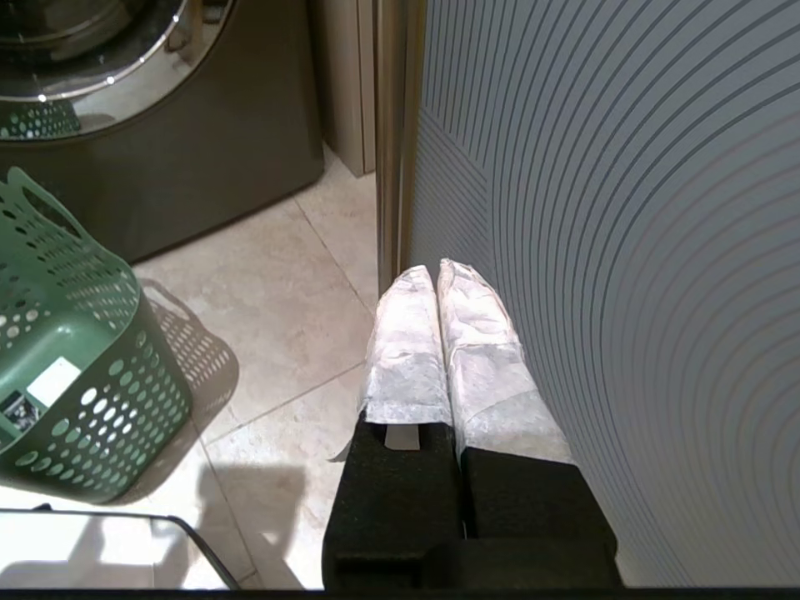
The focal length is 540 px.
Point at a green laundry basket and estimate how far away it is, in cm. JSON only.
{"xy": [23, 392], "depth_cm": 83.6}
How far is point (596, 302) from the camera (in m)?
0.439
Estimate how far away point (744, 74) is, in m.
0.261
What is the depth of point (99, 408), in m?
0.590
